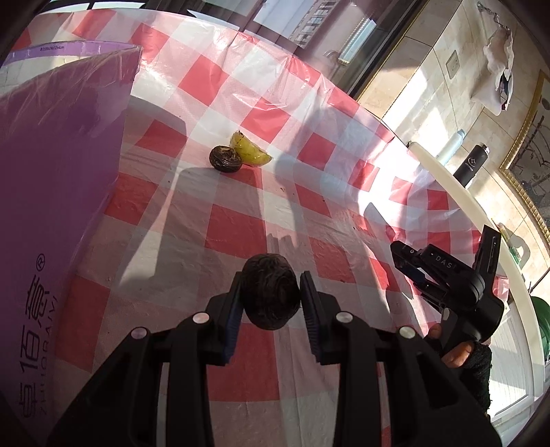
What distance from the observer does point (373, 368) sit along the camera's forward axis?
0.156 feet

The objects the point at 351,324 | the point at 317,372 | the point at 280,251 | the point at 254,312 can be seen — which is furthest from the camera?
the point at 280,251

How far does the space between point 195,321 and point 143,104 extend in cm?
27.6

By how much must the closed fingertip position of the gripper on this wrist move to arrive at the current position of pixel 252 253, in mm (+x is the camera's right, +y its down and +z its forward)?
(-18, -12, 50)

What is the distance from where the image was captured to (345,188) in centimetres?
38.1

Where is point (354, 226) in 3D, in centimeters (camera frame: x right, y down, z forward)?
(13.1, 0.0, 32.8)

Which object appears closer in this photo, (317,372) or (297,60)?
(317,372)

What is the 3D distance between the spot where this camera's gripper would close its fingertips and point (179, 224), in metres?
0.09

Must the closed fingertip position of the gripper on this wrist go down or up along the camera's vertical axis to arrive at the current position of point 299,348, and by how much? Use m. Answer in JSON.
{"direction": "down", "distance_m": 0.055}

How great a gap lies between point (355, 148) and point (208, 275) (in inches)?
13.06

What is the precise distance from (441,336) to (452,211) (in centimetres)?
34.4

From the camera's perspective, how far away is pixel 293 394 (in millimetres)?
108

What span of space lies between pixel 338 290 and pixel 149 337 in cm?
18.3

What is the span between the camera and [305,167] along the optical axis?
1.153 feet

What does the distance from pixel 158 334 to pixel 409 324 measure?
0.969ft

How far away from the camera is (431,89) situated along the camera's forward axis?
40.8cm

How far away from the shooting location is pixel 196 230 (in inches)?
6.53

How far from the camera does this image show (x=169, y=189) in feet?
0.59

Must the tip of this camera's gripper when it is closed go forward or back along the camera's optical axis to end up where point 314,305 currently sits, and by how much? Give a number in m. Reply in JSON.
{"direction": "back", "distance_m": 0.047}

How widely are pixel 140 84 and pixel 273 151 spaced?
22.8cm

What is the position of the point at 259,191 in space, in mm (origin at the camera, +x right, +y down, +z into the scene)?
(-17, -42, 254)

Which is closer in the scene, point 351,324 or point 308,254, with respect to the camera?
point 351,324

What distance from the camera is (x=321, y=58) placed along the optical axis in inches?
52.63

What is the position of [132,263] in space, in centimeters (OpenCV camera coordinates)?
(-9.5, 2.5, 11.7)

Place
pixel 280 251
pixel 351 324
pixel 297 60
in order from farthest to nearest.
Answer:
pixel 297 60
pixel 280 251
pixel 351 324

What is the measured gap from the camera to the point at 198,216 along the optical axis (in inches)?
7.01

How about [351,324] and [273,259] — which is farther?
[273,259]
